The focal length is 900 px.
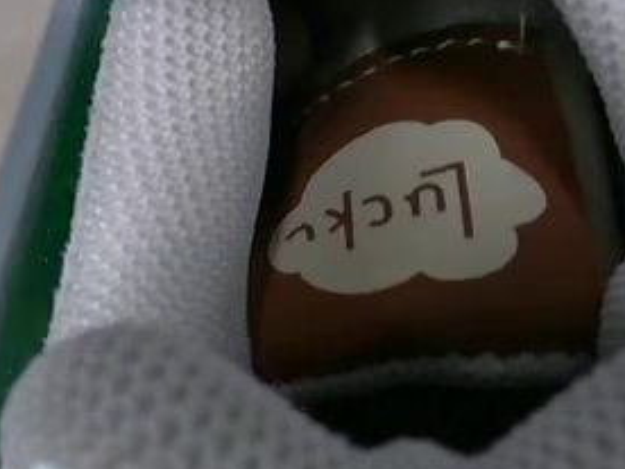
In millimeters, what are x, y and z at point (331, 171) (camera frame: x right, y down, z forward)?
(2, -6, 92)

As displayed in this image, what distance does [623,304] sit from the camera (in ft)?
0.24

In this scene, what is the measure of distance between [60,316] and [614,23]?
51 mm

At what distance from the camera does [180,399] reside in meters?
0.06

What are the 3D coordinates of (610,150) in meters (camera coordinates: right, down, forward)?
(0.026, -0.007, 0.080)

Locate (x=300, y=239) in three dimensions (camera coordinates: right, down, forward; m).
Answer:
(-0.001, 0.001, 0.090)

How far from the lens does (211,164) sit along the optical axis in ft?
0.25

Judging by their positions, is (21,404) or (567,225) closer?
(21,404)

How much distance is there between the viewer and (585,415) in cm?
5.8

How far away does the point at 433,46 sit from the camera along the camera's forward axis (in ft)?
0.30

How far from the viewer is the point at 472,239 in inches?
3.20

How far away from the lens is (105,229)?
72 millimetres

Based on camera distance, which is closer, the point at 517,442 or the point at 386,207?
the point at 517,442

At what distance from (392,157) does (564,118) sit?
0.056 ft

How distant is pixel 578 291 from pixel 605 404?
19 mm

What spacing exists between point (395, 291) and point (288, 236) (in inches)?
0.52

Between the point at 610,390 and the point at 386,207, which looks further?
the point at 386,207

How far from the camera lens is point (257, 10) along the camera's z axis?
0.268 ft

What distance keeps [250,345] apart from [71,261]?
0.02 metres

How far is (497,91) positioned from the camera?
3.33 inches
